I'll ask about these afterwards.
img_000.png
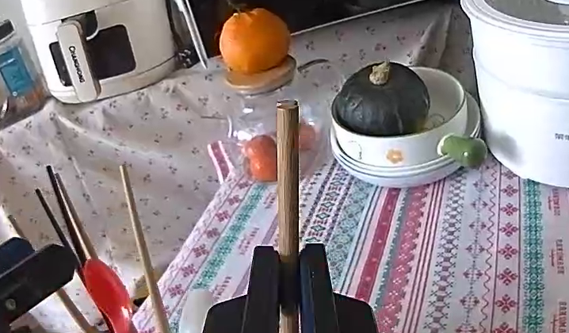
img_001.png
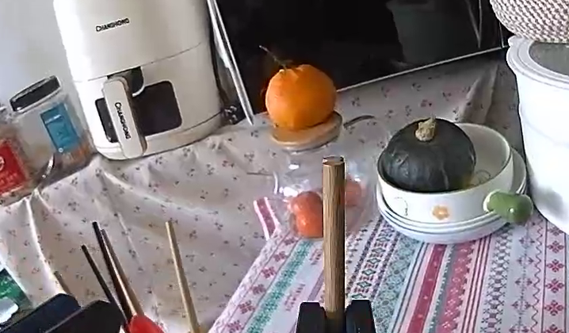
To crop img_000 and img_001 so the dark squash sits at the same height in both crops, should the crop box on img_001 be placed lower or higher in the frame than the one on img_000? Lower.
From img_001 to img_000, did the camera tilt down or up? Down.
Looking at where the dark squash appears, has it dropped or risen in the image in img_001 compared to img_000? Dropped.
